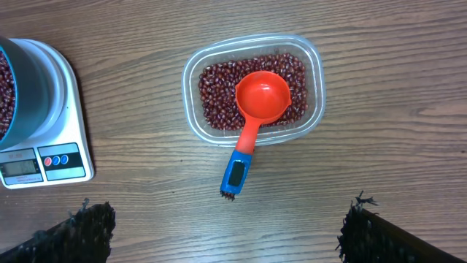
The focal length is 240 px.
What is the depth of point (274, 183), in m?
0.344
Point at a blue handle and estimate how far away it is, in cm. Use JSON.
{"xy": [236, 174], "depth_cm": 25.6}
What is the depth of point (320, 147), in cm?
33.3
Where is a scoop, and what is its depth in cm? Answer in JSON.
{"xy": [263, 91], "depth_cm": 28.5}
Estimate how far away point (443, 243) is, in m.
0.325
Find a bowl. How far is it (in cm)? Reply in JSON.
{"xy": [244, 47], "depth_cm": 26.8}
